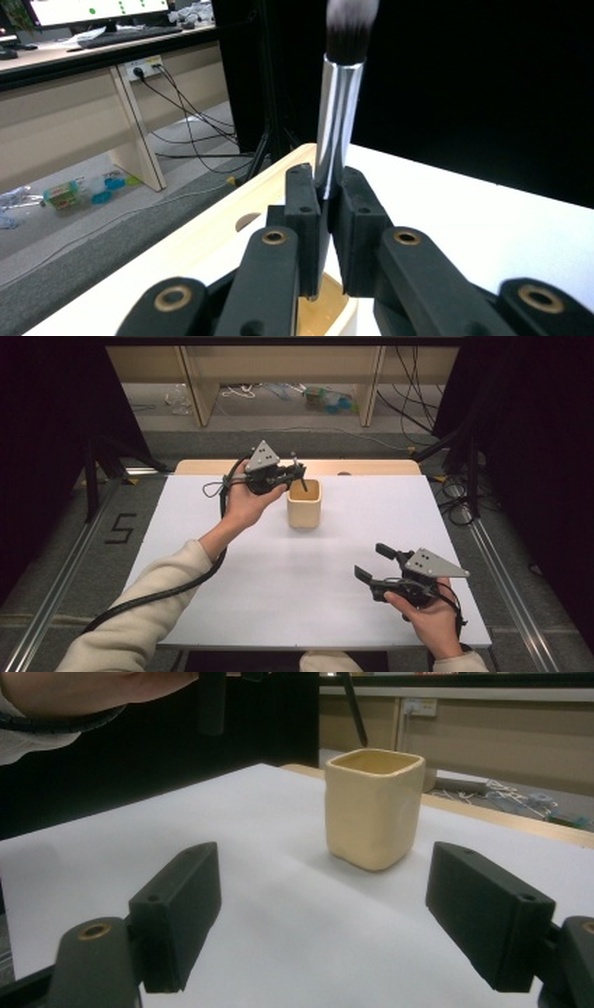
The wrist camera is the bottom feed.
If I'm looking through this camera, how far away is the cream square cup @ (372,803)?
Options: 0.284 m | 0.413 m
0.284 m
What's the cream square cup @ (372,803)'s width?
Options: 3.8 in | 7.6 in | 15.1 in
3.8 in
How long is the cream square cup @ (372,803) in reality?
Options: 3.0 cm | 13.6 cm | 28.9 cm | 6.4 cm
13.6 cm
